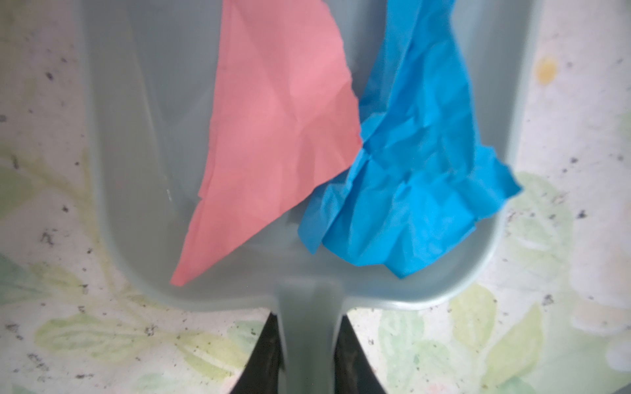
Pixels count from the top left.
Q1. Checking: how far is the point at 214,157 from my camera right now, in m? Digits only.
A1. 0.081

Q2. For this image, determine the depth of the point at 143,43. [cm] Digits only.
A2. 7.6

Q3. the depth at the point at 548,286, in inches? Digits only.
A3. 4.0

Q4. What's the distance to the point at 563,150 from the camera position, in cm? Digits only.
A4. 8.5

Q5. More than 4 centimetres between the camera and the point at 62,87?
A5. Yes.

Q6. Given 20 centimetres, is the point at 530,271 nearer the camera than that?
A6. Yes.

